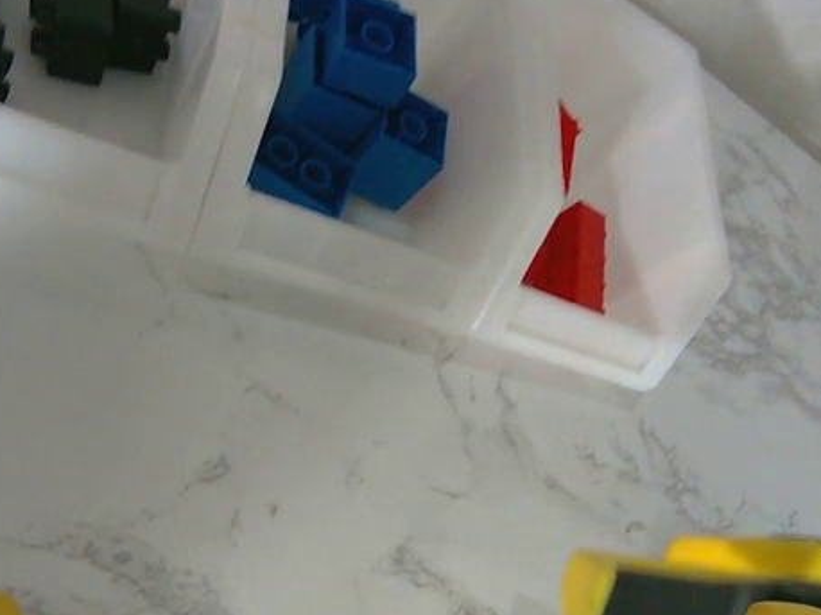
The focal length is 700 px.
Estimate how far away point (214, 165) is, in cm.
23.0
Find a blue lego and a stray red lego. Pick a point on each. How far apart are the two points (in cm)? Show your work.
Blue lego: pixel (404, 149), depth ~ 28.9 cm
Stray red lego: pixel (567, 269), depth ~ 34.6 cm
Difference across the image ~ 9.1 cm
Depth difference = 34.6 - 28.9 = 5.7 cm
Straight-line distance = sqrt(difference across the image**2 + depth difference**2) = sqrt(9.1**2 + 5.7**2) = 10.7 cm
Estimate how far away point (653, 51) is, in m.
0.365
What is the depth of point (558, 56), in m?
0.362
